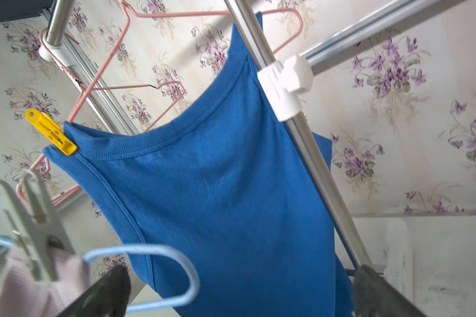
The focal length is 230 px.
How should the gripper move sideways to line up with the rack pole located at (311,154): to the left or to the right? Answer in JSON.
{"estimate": "right"}
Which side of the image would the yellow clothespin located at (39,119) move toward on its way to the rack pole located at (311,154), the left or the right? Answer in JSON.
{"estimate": "right"}
